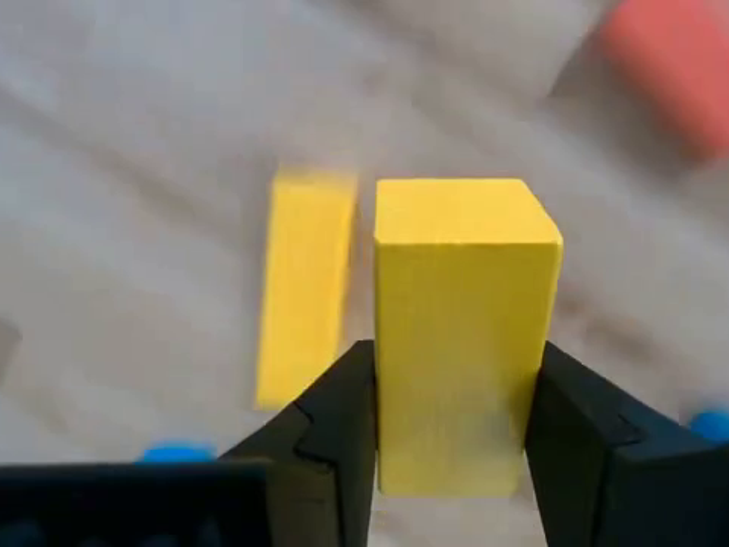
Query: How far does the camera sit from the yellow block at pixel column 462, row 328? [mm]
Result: About 80 millimeters.
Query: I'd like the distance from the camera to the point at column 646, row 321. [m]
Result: About 0.181 meters.
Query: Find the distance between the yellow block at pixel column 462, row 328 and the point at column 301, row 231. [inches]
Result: About 4.6 inches.
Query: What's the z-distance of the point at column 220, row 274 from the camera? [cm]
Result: About 21.0 centimeters.
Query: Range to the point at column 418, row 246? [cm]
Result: About 7.4 centimeters.
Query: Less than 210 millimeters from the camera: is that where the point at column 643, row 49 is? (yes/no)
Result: Yes.
